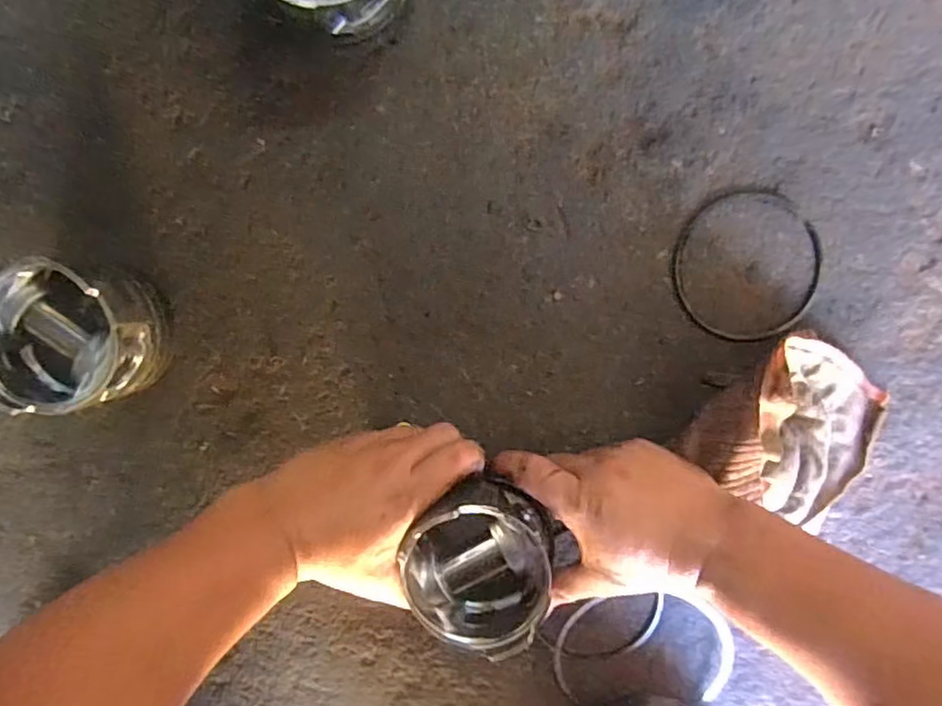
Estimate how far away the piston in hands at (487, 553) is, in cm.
41.1
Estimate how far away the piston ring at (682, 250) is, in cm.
44.3
